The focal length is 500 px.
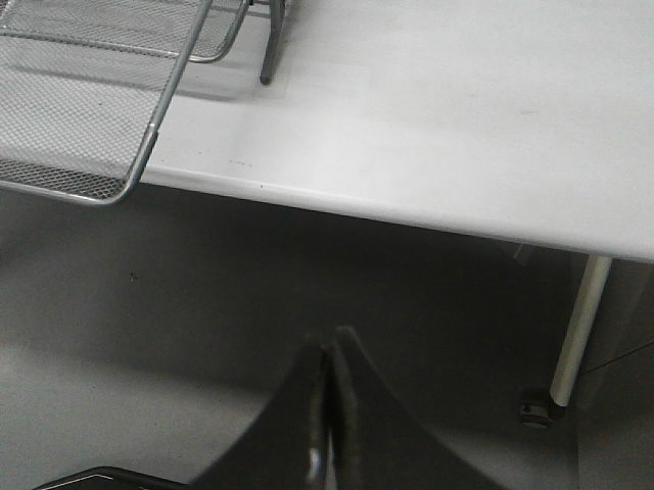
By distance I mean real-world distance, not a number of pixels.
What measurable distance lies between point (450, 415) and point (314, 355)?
1.03 meters

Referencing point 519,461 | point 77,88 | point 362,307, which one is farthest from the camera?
point 362,307

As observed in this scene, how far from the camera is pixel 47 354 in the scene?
111.7 centimetres

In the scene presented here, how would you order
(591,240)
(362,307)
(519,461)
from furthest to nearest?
(362,307)
(519,461)
(591,240)

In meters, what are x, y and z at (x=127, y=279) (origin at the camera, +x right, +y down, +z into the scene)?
(-0.465, 0.109, 1.196)

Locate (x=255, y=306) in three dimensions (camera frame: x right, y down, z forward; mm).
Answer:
(-156, 169, 1156)

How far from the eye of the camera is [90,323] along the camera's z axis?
1149 mm

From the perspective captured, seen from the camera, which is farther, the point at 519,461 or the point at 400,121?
the point at 519,461

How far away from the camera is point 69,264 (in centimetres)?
121.6

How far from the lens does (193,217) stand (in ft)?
4.12

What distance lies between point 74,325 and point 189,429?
1.196 feet

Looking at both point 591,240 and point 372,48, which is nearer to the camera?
point 591,240

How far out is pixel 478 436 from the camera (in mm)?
1014

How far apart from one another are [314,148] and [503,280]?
0.86m

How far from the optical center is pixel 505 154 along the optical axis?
440 millimetres

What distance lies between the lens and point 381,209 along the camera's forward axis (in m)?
0.42

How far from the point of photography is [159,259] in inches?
47.82

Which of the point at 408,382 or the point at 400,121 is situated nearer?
the point at 400,121

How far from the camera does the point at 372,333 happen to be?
111.8 cm

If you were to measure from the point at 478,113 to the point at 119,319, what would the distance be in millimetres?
969

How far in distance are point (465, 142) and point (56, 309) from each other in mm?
1062

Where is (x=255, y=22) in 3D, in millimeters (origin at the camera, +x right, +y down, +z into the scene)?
(-69, -213, 513)

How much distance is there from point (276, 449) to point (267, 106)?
425 mm
